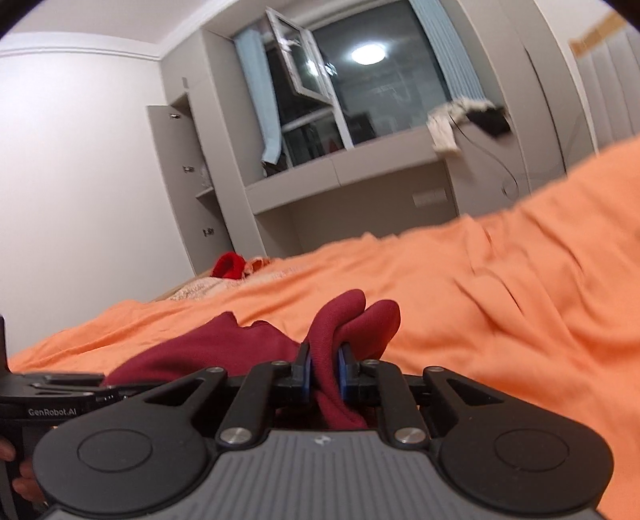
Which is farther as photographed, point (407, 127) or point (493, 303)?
point (407, 127)

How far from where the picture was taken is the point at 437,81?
2030 millimetres

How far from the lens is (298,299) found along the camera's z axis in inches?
22.36

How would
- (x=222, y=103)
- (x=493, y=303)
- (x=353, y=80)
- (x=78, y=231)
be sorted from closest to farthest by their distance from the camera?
(x=493, y=303) < (x=78, y=231) < (x=222, y=103) < (x=353, y=80)

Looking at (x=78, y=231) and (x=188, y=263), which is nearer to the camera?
(x=78, y=231)

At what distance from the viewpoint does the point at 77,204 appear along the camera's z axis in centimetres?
135.4

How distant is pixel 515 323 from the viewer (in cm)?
23.9

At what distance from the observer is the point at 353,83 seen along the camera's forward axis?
224.3 centimetres

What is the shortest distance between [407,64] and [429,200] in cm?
130.7

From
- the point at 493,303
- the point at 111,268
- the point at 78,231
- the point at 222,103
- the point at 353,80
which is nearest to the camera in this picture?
the point at 493,303

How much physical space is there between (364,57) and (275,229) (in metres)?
1.791

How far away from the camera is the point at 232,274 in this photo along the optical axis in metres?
1.435

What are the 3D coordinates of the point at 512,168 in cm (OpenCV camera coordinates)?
(108.7, -63.4, 137.9)

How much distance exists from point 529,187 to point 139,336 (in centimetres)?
195.4

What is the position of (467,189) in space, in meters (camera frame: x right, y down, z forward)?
(0.836, -0.515, 1.532)

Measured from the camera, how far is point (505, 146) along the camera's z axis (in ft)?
4.442

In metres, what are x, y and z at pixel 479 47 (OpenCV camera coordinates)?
(0.961, -1.436, 1.227)

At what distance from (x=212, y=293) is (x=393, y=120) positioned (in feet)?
6.974

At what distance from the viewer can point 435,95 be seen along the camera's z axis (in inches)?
81.89

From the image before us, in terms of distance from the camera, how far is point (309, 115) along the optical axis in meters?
2.362

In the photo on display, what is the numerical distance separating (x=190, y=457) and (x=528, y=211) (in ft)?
1.821

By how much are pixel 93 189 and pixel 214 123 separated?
3.422 ft

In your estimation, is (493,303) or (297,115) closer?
(493,303)
